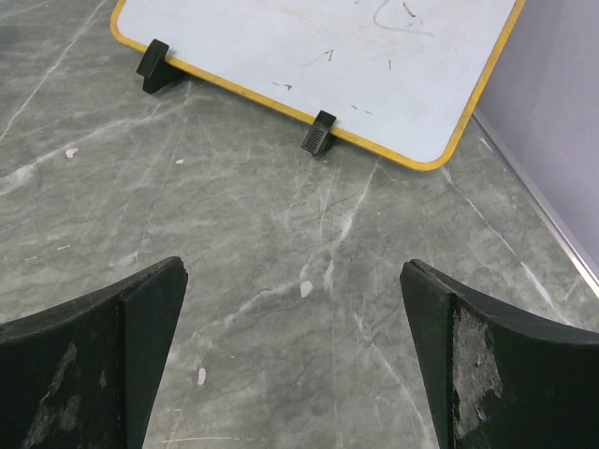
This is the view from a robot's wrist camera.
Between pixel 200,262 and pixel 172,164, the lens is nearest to pixel 200,262.
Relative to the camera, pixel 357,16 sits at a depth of 279mm.
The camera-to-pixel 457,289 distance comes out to 105mm.
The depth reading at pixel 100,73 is 317mm.
